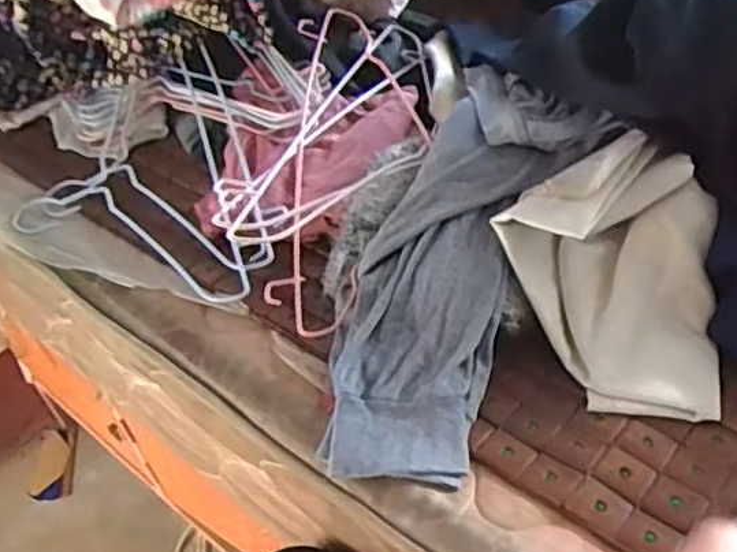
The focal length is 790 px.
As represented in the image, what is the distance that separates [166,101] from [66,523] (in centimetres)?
74.1

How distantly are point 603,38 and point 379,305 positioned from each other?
0.275 meters

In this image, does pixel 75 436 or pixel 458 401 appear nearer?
pixel 458 401

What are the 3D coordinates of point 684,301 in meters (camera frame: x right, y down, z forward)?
(0.243, 0.019, 0.596)

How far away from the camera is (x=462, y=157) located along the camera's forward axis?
0.677 m

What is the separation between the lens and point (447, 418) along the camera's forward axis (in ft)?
1.836

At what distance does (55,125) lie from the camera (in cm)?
95.7

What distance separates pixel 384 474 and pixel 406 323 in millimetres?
125

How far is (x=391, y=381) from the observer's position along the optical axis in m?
0.586

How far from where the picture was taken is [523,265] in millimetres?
624

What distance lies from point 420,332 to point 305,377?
99 millimetres

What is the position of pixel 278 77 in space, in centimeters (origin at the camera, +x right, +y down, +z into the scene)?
(-9.5, -21.0, 84.4)

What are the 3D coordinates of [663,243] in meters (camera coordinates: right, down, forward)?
(0.234, -0.025, 0.616)

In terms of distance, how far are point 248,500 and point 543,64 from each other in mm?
488

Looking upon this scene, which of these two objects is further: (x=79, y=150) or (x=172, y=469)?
(x=172, y=469)

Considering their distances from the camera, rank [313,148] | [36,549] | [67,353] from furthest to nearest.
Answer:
[36,549] → [67,353] → [313,148]

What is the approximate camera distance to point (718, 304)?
587 mm

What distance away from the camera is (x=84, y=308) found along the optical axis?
0.773 metres

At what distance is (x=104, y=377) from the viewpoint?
87.2 cm

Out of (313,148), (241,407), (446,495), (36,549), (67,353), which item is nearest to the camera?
(446,495)

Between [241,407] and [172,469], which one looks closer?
[241,407]

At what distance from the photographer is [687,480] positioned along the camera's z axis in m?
0.519

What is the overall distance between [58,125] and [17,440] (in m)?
0.663
